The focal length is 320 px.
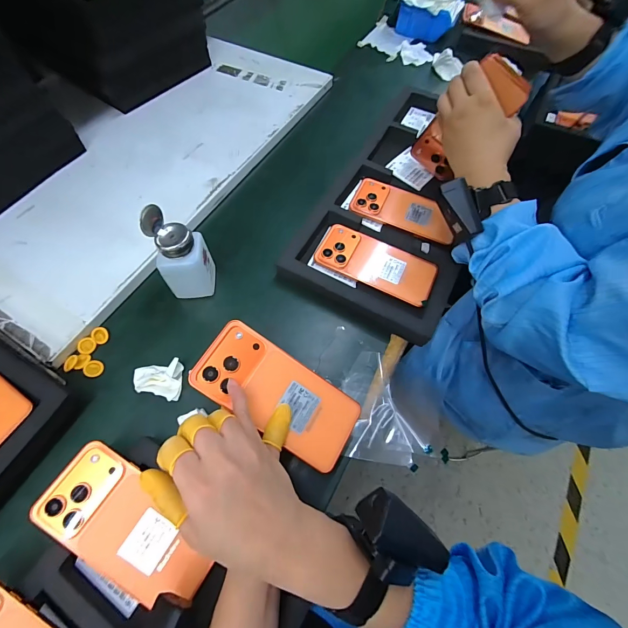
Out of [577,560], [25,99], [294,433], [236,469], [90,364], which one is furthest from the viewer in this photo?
[577,560]

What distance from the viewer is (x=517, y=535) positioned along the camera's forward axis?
3.086ft

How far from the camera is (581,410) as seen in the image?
0.473m

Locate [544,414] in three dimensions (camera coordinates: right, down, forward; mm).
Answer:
(346, 151, 504)

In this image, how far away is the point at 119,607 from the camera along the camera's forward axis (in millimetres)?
291

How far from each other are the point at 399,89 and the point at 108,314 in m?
0.667

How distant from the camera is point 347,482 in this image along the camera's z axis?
1010 millimetres

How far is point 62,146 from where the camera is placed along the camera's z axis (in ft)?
1.624

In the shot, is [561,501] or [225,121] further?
[561,501]

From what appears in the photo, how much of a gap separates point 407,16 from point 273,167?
0.518 meters

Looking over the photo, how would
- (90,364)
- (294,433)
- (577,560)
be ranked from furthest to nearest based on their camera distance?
(577,560) → (90,364) → (294,433)

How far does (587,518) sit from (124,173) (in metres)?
1.413

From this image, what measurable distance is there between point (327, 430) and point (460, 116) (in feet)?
1.304

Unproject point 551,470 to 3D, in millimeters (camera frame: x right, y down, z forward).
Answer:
(687, 452, 974)

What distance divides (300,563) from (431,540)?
0.327 feet

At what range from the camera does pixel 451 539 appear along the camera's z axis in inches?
37.58

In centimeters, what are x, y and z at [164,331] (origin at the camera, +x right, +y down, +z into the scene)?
(-19.6, 2.2, 41.6)

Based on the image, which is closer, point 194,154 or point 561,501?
point 194,154

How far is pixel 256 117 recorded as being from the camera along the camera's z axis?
578mm

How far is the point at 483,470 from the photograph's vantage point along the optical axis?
3.369 ft

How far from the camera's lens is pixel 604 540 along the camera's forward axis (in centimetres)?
94.8

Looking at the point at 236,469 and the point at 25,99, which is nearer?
the point at 236,469

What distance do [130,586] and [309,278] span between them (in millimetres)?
358
